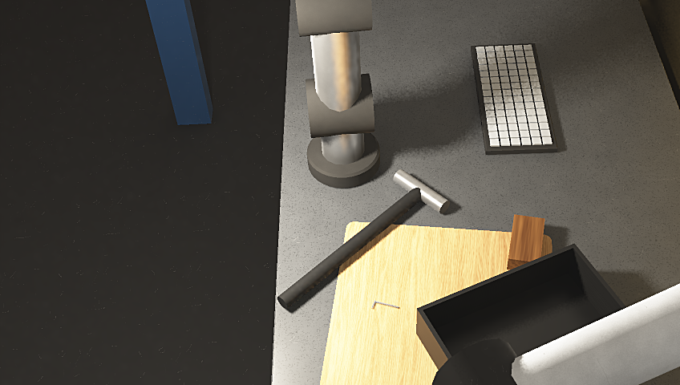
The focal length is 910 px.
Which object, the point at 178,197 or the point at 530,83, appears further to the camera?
the point at 178,197

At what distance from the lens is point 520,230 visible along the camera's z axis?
4.961 ft

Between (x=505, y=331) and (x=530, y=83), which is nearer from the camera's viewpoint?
(x=505, y=331)

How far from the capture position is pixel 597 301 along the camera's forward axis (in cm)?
141.7

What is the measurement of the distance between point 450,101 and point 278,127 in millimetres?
1173

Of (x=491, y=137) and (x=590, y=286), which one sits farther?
(x=491, y=137)

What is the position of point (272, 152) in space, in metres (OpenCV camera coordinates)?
(-0.208, -0.122, 2.800)

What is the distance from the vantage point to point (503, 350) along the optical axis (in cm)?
80.6

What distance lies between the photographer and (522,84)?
1771 millimetres

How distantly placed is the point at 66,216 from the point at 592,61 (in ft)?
5.207

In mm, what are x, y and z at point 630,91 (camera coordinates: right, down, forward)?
(562, -196, 1766)

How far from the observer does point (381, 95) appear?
5.900ft

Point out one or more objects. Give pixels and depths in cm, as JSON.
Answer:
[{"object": "block", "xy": [525, 240], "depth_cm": 149.8}, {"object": "hammer", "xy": [366, 235], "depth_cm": 153.2}, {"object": "keyboard", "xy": [512, 99], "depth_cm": 174.8}]

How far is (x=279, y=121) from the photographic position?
2891mm

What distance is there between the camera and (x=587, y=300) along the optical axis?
144.4 centimetres

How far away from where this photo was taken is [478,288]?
139.5cm

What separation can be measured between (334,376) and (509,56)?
79.0 centimetres

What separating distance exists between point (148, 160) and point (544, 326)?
5.539 ft
